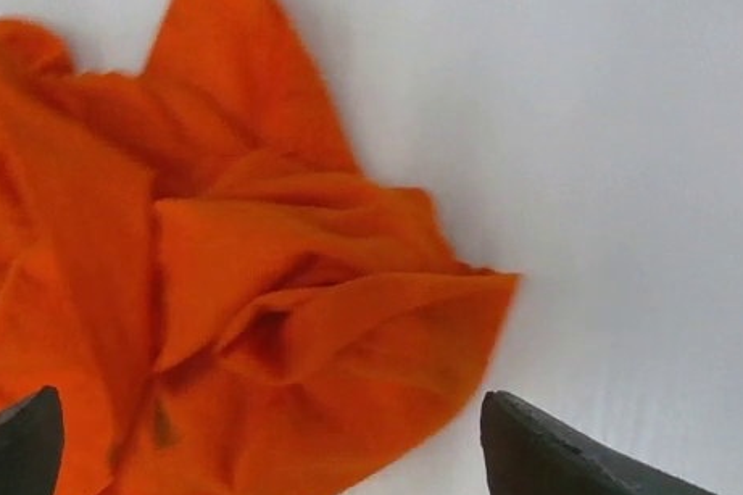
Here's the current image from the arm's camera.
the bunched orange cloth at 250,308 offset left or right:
0.011 m to the left
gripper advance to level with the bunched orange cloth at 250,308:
0.099 m
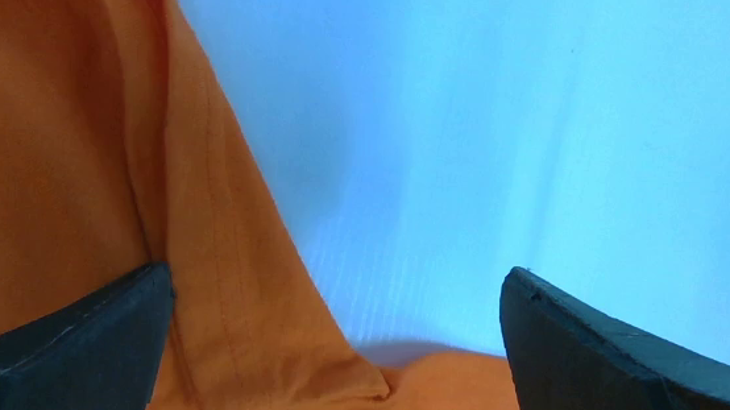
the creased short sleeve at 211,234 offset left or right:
0.032 m to the left
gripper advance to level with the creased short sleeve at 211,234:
0.013 m
